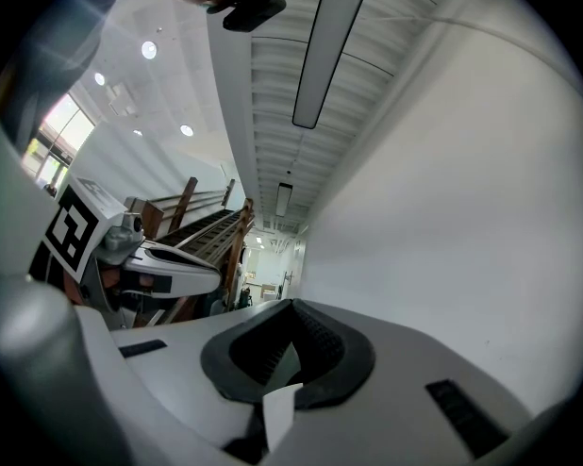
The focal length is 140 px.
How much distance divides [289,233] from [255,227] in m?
0.95

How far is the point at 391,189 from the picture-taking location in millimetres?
678

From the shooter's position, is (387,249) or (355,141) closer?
(387,249)

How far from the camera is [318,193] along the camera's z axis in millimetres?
2338

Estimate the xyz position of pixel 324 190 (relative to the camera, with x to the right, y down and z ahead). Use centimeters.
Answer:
(48.9, -63.3, 201.2)

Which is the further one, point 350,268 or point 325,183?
point 325,183

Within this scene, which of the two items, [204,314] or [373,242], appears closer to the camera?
[373,242]

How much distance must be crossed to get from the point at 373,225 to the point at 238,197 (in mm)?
4476

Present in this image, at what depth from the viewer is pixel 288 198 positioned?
206.3 centimetres

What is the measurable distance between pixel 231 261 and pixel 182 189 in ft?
5.53

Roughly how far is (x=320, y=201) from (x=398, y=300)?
71.03 inches

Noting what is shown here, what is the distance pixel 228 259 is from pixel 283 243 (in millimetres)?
1666

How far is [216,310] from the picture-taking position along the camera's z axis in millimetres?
1613

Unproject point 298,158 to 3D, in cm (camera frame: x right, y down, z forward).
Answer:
(8.4, -94.7, 167.8)

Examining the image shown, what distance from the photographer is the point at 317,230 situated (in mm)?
1994

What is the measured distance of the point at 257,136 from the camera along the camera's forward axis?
4.683 feet

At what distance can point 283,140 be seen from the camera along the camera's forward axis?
1442 mm

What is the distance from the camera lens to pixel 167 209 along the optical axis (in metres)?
1.97

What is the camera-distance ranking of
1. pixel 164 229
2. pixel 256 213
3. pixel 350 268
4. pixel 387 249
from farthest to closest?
pixel 256 213 → pixel 164 229 → pixel 350 268 → pixel 387 249

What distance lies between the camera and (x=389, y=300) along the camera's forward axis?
56.6 centimetres

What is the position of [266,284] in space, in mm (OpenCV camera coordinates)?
(-677, 1380, 3680)

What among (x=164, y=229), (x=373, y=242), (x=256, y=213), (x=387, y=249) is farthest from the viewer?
(x=256, y=213)

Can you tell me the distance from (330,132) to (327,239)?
1141 millimetres
